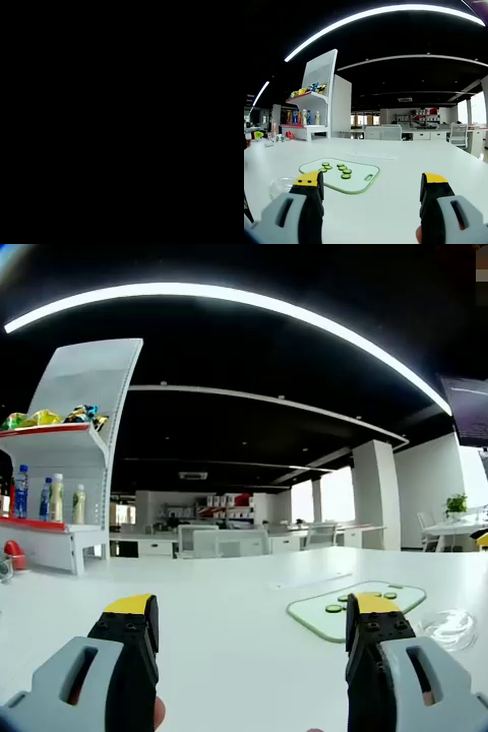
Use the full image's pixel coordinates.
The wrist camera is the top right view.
What's the difference between how far the surface at (x=373, y=138) is and how far the white desk at (x=447, y=168) is from the camera?
0.945 meters.

How far away does the surface at (x=378, y=132) sit from the point where this was shot?
1.235 meters.

Give me the range from the camera to the surface at (x=292, y=139).
1.002 meters.

Work out how far the surface at (x=336, y=79) is from the camera's viewpoint.
3.100 meters.

Camera distance of the surface at (x=298, y=167)?
0.347 meters.

